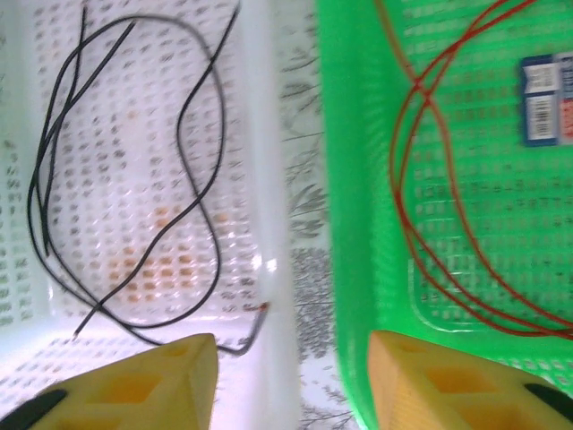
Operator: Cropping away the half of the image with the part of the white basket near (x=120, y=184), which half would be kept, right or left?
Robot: right
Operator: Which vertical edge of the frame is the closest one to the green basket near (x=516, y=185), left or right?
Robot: right
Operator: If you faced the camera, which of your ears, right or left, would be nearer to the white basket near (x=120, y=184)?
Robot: right
